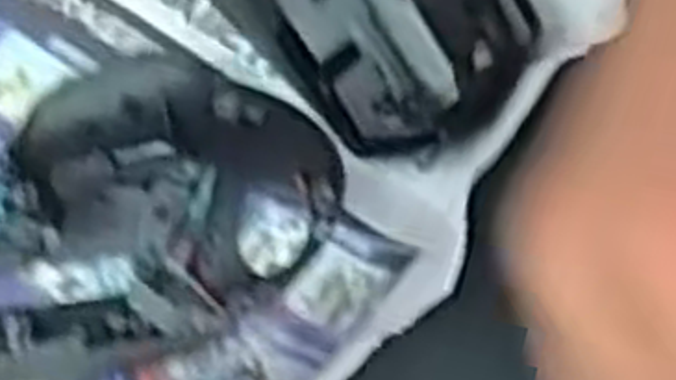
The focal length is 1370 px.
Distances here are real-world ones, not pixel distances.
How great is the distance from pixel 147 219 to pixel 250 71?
0.182ft

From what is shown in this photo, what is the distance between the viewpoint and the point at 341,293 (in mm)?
360

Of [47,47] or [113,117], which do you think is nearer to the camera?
[113,117]

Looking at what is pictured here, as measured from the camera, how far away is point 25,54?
1.262ft

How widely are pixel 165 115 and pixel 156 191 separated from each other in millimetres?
27

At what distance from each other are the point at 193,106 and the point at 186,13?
5.5 centimetres

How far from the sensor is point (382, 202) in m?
0.374

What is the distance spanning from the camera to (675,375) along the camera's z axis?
183mm

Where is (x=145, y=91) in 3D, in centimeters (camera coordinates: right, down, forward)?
(-5.0, -2.5, 34.8)

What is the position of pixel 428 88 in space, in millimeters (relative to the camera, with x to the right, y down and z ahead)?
(24, -27, 368)

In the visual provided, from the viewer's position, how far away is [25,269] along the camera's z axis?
0.361m

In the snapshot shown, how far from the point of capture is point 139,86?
0.349 meters

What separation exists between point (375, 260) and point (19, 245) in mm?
95

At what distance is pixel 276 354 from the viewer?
1.152ft

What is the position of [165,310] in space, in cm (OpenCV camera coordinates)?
(-4.5, 3.1, 35.2)

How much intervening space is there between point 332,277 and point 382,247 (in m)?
0.016

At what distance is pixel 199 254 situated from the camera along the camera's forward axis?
0.363 m

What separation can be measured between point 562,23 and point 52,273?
0.159 meters

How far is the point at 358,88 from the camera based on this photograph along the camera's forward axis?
1.208ft
